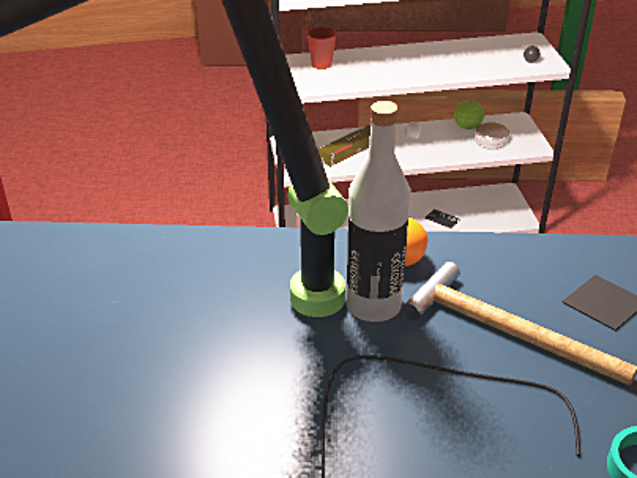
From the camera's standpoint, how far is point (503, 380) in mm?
1143

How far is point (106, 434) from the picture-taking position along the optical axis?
3.508ft

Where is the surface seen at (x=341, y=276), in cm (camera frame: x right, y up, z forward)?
(3.1, -5.3, 125.7)

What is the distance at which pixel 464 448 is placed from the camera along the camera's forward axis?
3.467 ft

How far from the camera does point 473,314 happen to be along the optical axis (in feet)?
4.02

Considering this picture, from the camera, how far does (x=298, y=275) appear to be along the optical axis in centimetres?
125.9

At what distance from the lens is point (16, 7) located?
855mm

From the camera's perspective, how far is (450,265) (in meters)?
1.29

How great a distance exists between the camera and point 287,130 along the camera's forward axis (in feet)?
3.49
